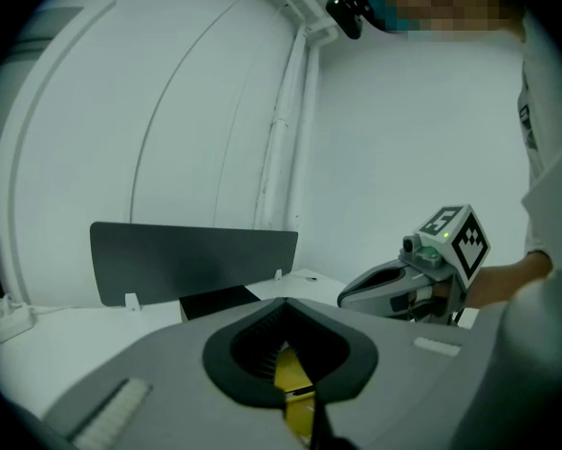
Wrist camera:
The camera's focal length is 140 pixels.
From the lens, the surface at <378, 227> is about 70.5 centimeters away.
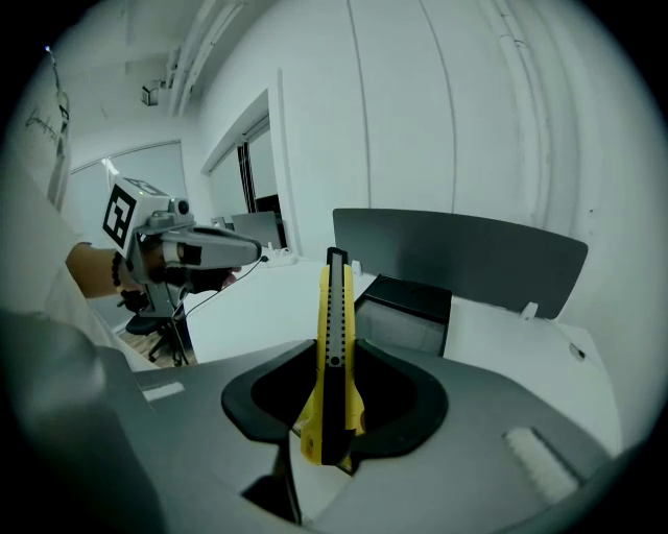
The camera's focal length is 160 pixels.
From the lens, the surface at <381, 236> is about 49.5 centimeters away.
